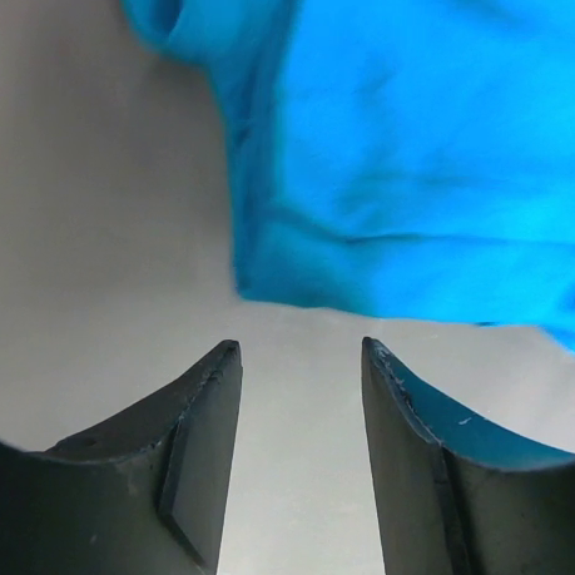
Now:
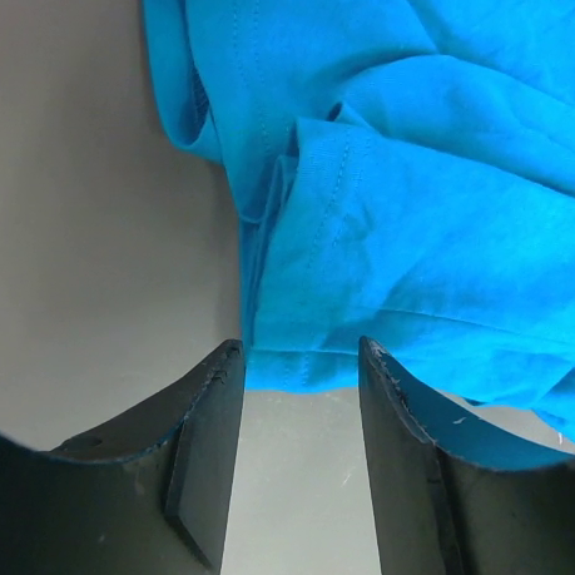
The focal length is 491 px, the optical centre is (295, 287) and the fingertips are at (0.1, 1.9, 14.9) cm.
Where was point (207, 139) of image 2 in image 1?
[186, 29]
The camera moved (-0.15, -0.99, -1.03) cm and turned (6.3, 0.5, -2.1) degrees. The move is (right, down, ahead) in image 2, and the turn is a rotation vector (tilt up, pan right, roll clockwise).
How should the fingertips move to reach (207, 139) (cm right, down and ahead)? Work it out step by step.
In image 1: (186, 29)
Lens distortion: small
Without the rotation = (186, 29) rotated by (-6.3, -0.5, 2.1) degrees = (195, 90)
Parallax in y = 90 - 139 = -49 px
Pixels from centre = 90 - 287 = -197 px
Depth = (focal length * move down - pixels from centre * move ahead) / parallax = (491 * (-0.99) - (-197) * (-1.03)) / (-49) = (-486.09 - 202.91) / (-49) = -689 / (-49) = 14.1 cm
Right of the camera = (x - centre x) * depth / focal length = (207 - 295) * 14.1 / 491 = -2.5 cm
Down from the camera = (y - centre y) * depth / focal length = (139 - 287) * 14.1 / 491 = -4.3 cm
From the fingertips = (right, down, depth) - fingertips = (-2.5, -4.3, 14.1) - (0.1, 1.9, 14.9) = (-2.6, -6.2, -0.8) cm
Is that point where the fingertips would close? no
